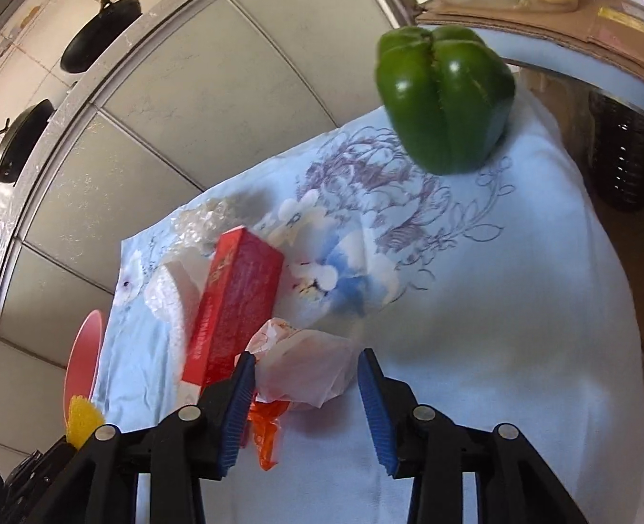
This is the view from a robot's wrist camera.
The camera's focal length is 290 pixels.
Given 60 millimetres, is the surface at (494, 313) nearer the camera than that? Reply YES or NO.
NO
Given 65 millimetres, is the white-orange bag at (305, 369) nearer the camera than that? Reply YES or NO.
NO
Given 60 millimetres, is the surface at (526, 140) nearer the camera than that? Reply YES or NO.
NO
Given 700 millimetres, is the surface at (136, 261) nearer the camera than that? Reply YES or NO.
YES
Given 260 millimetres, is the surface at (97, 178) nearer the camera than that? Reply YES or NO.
NO
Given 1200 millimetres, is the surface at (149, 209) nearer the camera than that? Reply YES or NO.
YES
